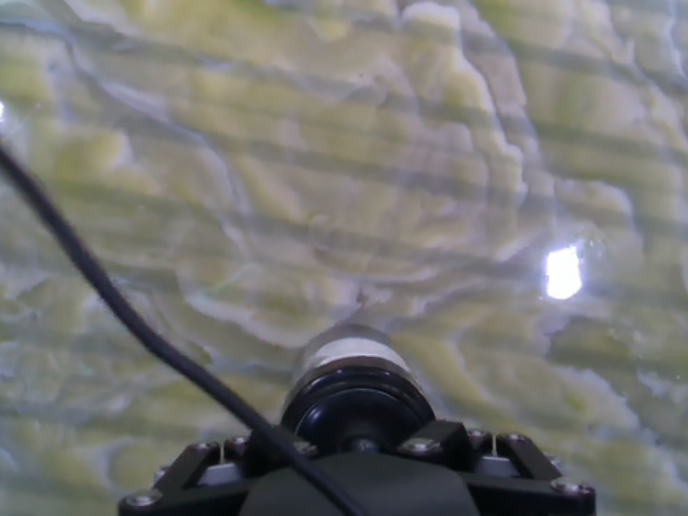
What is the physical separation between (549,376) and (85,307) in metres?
0.258

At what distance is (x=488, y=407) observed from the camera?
0.362 metres

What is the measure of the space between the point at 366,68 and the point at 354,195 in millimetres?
69

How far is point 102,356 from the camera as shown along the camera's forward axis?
0.357 meters

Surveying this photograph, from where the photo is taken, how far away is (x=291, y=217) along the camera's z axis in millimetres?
354

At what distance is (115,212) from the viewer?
0.353 meters

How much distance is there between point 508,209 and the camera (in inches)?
14.00

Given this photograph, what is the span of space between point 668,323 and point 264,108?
0.255m

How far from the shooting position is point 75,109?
1.145ft

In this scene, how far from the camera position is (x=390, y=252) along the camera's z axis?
356mm

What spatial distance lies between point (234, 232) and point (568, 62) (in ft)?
0.675

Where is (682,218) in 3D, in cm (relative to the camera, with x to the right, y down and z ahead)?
(19.0, -2.2, 35.7)

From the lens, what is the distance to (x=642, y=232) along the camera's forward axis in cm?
35.7

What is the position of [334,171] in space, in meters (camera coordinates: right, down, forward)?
(-0.005, -0.047, 0.353)

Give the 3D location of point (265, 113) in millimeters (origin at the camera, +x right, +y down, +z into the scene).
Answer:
(-42, -78, 351)

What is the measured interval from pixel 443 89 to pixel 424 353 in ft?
0.478

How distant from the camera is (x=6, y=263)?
1.159 ft

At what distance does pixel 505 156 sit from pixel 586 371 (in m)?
0.129
